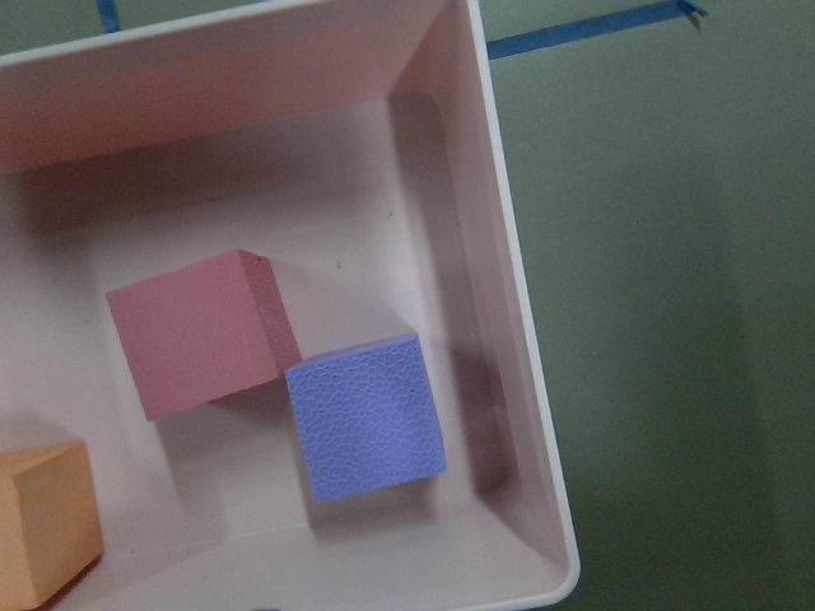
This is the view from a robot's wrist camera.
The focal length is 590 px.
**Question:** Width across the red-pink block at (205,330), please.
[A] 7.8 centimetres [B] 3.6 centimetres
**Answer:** A

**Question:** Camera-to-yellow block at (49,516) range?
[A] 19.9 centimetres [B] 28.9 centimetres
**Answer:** B

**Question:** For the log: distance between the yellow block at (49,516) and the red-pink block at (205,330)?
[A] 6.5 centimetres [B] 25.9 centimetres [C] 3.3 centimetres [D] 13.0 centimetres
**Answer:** D

